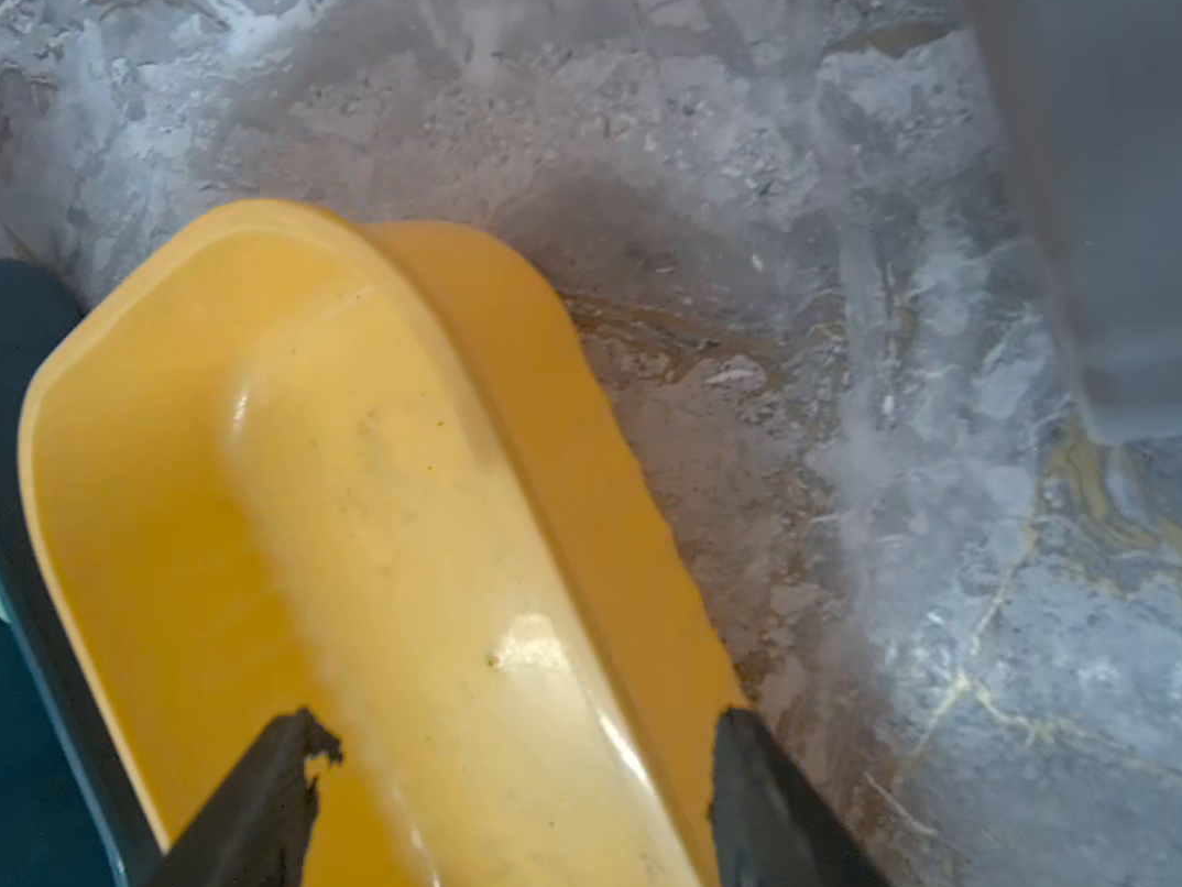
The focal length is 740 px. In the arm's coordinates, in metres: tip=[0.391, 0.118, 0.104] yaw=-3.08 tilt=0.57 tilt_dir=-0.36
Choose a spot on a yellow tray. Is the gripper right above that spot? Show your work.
Yellow tray: pixel (342, 508)
Going straight down, the gripper lands at: (625, 636)
Gap right in the image ≈ -0.114 m
Gap up in the image ≈ -0.028 m, after correcting for the viewing angle (in raw pixels, the point is above the landing spot)
Image right, in the arm's axes = (cos(yaw), sin(yaw)) = (cos(-3.08), sin(-3.08)) = (-0.998, -0.062)
Image up, in the arm's axes = (-sin(yaw), cos(yaw)) = (0.062, -0.998)
Move = gap right · image right + gap up · image up = -0.114 · (-0.998, -0.062) + (-0.028) · (0.062, -0.998) = (0.112, 0.035) m
New position = tip + move = (0.391, 0.118) + (0.112, 0.035) = (0.503, 0.153) m
Distance to move = √(0.112² + 0.035²) = 0.117 m
Lined up (within 0.02 m)? 0.117 ≥ 0.02, so no
